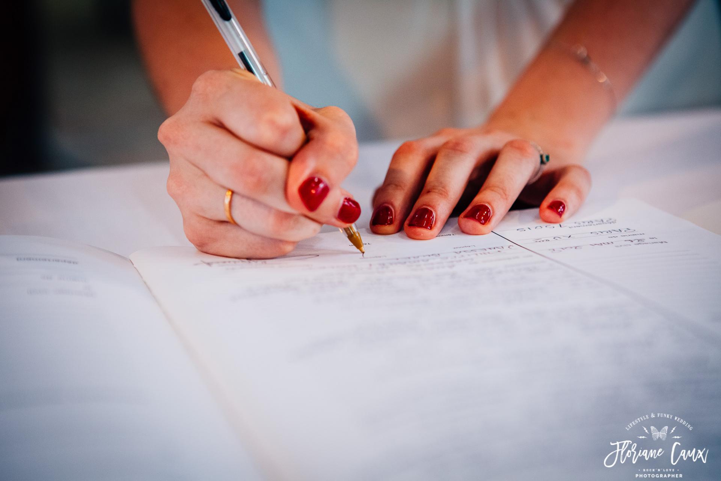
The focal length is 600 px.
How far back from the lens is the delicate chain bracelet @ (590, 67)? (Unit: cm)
25.7

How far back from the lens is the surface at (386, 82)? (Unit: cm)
34.0

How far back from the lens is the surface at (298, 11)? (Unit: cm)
31.0

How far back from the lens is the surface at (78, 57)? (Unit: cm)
29.2

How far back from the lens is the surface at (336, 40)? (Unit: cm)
32.1

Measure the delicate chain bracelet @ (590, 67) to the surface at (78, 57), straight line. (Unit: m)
0.240

